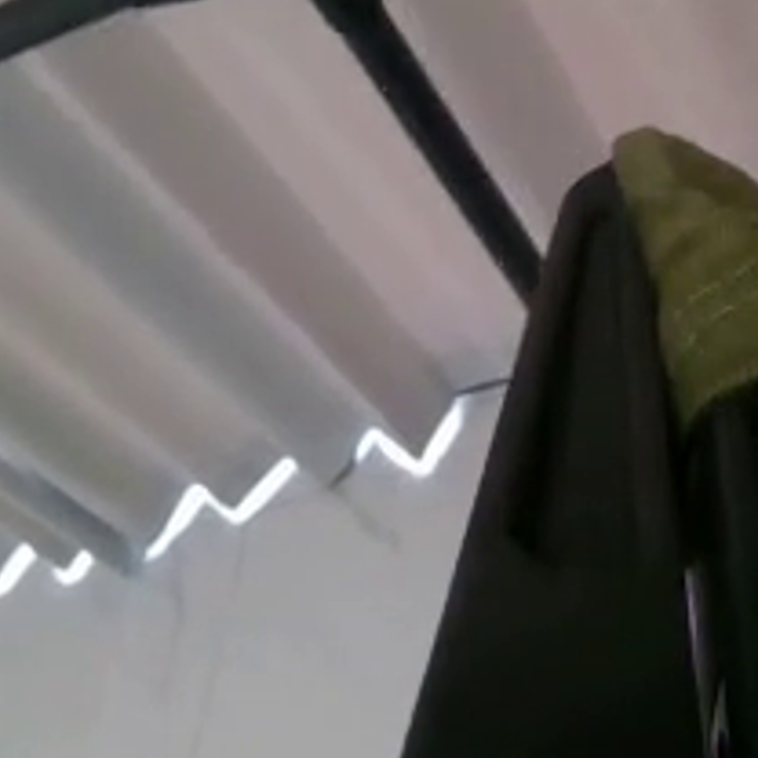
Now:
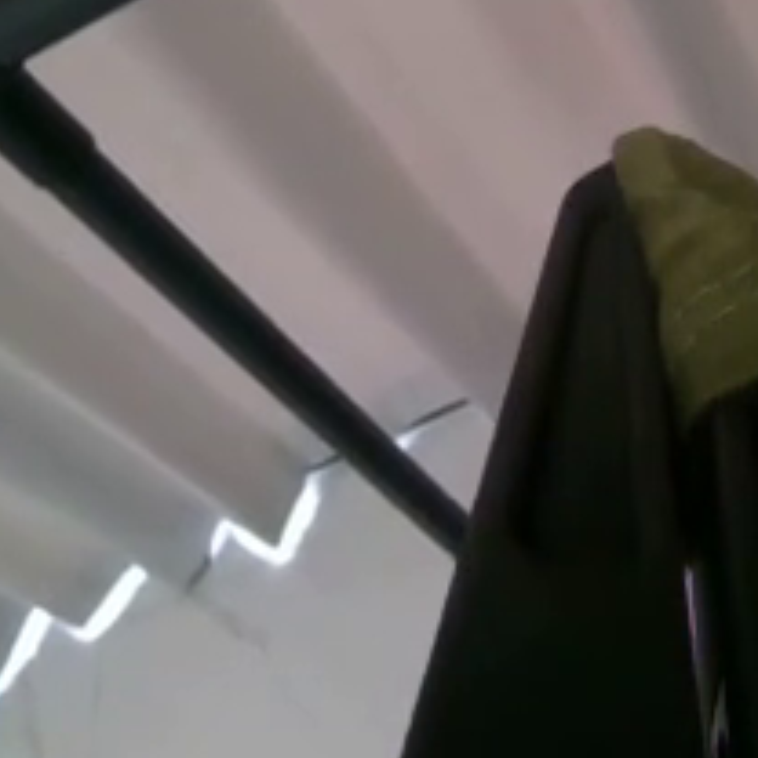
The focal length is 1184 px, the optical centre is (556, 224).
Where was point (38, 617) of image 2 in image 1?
[196, 493]
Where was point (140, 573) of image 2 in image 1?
[291, 466]
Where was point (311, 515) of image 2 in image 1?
[453, 435]
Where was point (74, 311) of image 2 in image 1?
[270, 209]
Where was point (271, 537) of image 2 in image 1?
[415, 450]
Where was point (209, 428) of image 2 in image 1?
[373, 338]
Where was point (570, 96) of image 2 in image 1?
[755, 66]
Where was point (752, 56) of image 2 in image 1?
out of view
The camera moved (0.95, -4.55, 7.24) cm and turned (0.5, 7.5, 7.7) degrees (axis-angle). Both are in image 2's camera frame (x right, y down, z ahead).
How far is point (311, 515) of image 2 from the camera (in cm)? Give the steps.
In image 1: (453, 435)
Lens distortion: small
With the camera's turn undone = (453, 435) rotated by (-0.5, -7.5, -7.7) degrees = (325, 472)
Disparity in y = 472 - 515 = -43 px
Pixels from centre = 472 - 224 = 248 px
Depth = (focal length · move down - pixels from centre · move ahead) / disparity = (1184 · (-4.55) - 248 · 7.24) / (-43) = (-5387.2 - 1795.52) / (-43) = -7182.72 / (-43) = 167.0 cm
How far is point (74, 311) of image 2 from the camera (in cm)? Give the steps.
In image 1: (270, 209)
Lens distortion: small
With the camera's turn undone = (270, 209) rotated by (-0.5, -7.5, -7.7) degrees = (101, 270)
Disparity in y = 270 - 311 = -41 px
Pixels from centre = 270 - 224 = 46 px
Depth = (focal length · move down - pixels from centre · move ahead) / disparity = (1184 · (-4.55) - 46 · 7.24) / (-41) = (-5387.2 - 333.04) / (-41) = -5720.24 / (-41) = 139.5 cm
